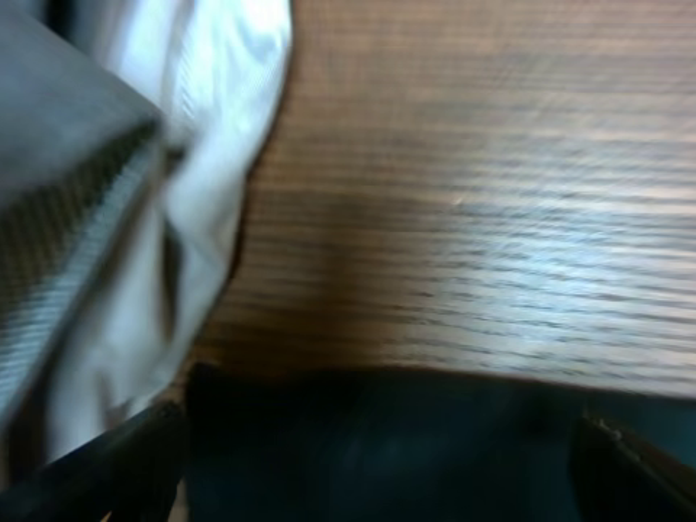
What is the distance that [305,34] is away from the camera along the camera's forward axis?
130 millimetres

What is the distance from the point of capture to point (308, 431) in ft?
0.419

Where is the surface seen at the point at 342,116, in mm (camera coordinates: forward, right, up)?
(128, -1, 39)

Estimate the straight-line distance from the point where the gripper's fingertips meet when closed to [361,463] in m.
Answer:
0.036

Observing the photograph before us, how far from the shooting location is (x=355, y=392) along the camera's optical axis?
126 mm

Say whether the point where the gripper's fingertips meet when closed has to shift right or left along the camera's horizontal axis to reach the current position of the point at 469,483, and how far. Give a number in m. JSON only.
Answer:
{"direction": "right", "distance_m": 0.026}

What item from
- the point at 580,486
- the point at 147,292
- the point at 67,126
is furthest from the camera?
the point at 147,292

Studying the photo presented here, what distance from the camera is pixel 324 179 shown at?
12.9 centimetres

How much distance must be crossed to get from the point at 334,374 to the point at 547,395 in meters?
0.056

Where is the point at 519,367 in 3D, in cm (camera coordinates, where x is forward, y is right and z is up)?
(11.9, 4.5, -2.8)

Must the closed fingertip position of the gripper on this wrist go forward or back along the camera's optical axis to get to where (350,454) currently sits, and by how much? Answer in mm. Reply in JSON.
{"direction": "forward", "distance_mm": 31}

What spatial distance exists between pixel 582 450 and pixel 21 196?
10.2 cm

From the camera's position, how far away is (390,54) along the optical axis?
0.126 m

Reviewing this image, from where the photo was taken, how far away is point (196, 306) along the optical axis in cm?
12.3

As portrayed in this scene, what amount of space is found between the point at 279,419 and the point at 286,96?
8.8 cm

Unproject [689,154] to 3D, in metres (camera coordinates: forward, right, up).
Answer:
(0.113, 0.087, 0.027)

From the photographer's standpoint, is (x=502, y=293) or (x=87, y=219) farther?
(x=502, y=293)

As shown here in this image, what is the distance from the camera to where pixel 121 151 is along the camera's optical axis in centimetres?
8.0

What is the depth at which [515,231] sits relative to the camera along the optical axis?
120 millimetres

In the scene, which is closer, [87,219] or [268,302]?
[87,219]

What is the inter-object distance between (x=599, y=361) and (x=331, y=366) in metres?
0.070

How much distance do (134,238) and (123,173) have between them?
0.022 metres

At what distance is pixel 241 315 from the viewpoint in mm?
132

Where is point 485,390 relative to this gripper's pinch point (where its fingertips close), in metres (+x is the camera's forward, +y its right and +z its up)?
(0.025, 0.030, 0.000)

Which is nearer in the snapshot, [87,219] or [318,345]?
[87,219]

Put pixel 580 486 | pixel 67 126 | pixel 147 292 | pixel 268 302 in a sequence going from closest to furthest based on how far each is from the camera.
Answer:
pixel 67 126 < pixel 580 486 < pixel 147 292 < pixel 268 302

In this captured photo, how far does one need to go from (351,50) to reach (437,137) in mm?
34
